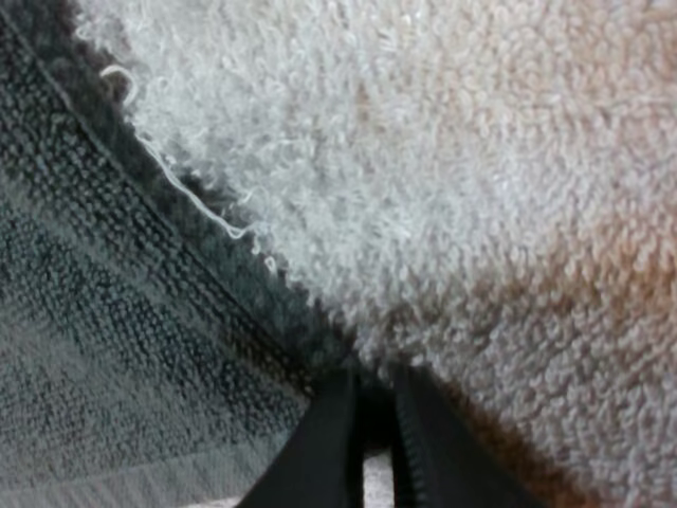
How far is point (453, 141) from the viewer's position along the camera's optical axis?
0.356 ft

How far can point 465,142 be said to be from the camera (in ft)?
0.353

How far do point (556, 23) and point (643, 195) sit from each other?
0.028m

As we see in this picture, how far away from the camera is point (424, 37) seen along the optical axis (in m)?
0.105

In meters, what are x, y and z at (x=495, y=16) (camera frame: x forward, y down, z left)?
(0.097, -0.037, -0.022)

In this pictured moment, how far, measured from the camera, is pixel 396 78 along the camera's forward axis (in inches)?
4.12

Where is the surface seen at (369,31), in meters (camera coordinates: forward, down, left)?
(0.103, -0.037, -0.004)

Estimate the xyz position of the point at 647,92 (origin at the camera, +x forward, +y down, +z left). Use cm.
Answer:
(8.9, -2.4, -4.1)

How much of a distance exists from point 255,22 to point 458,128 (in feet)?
0.133

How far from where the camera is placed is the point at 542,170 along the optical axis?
0.103m

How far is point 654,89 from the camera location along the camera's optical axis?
0.292 ft

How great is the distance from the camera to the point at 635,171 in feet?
0.315

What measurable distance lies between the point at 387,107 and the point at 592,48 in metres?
0.035

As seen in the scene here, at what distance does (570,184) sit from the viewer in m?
0.101

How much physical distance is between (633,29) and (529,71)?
0.053 feet

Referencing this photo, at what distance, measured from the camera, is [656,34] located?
8.7 centimetres

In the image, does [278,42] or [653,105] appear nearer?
[653,105]
